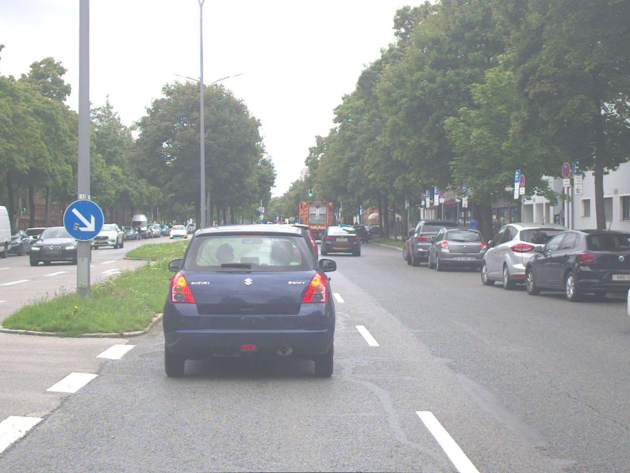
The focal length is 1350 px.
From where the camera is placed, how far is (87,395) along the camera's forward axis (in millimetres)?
11934

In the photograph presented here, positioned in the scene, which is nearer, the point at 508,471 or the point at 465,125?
the point at 508,471

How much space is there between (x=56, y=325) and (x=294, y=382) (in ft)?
18.3

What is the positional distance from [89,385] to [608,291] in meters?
16.6

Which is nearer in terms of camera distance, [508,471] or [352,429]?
[508,471]

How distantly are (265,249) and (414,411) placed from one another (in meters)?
2.39

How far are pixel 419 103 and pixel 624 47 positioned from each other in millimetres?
24810

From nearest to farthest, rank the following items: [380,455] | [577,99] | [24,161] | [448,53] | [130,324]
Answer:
[380,455]
[130,324]
[577,99]
[448,53]
[24,161]

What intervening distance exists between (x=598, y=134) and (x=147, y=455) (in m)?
26.8

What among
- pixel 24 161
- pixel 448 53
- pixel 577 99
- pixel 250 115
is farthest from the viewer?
pixel 24 161

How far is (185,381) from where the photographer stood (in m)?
12.9

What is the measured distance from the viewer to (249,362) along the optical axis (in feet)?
43.4

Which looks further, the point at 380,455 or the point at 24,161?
the point at 24,161

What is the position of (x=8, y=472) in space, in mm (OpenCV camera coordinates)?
(-1881, 1441, 8270)

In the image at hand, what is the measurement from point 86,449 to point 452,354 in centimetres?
748

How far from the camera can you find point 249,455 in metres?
8.96

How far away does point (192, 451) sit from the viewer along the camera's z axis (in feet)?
29.9

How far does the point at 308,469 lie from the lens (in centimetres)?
846

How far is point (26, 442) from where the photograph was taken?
942cm

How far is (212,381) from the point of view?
13.0 meters

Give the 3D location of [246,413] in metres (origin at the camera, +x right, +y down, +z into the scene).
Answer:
(-0.55, 1.42, 10.91)

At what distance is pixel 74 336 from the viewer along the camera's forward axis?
56.7 feet

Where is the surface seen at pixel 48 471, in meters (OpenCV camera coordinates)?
(-1.67, 1.45, 8.41)
